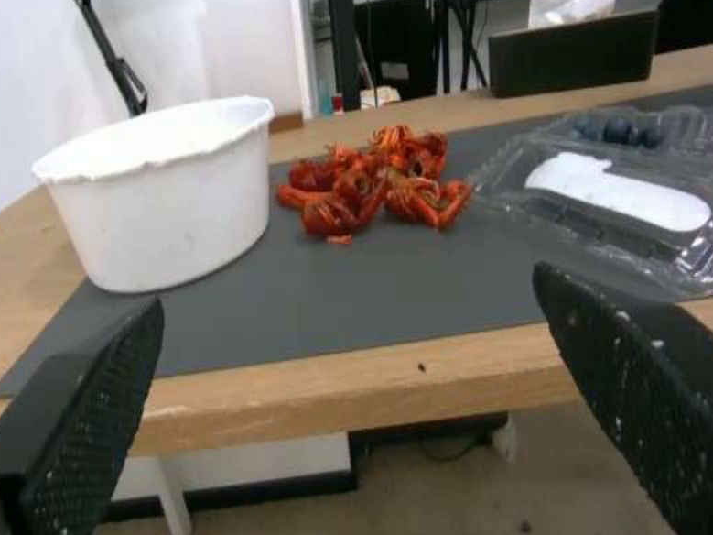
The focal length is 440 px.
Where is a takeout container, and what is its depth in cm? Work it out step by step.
Location: (160, 192)
Edges: (66, 229), (266, 165)
Size in pixels = √((266 - 66)² + (229 - 165)²) = 210 px
Real size ≈ 17.7 cm
Distance from the camera = focal length × real size / size in pixels = 440 × 17.7 / 210 = 37.1 cm
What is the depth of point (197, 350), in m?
0.309
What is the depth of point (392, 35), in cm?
253.5
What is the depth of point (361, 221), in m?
0.407
